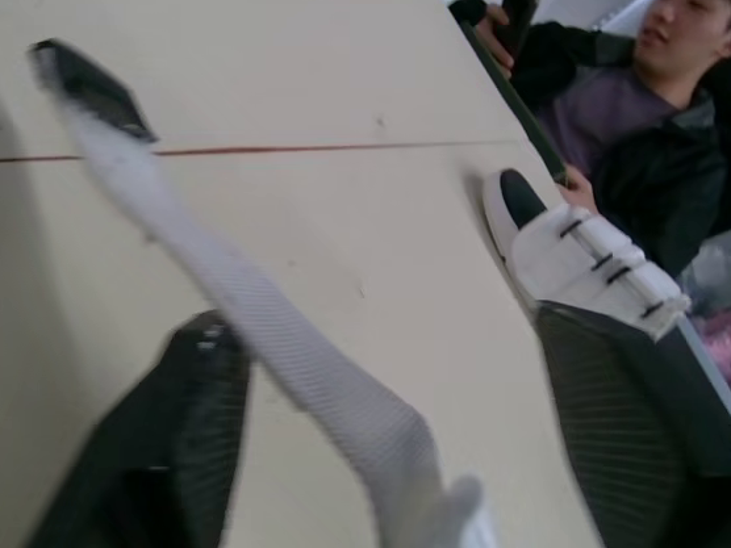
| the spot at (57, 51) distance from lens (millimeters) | 106 |
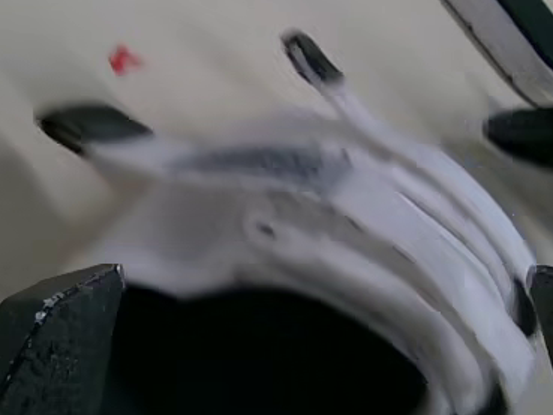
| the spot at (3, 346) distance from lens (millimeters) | 66 |
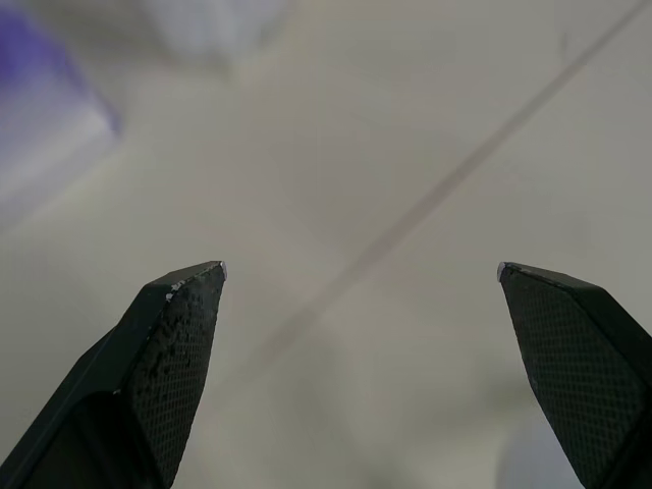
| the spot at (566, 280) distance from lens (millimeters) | 80 |
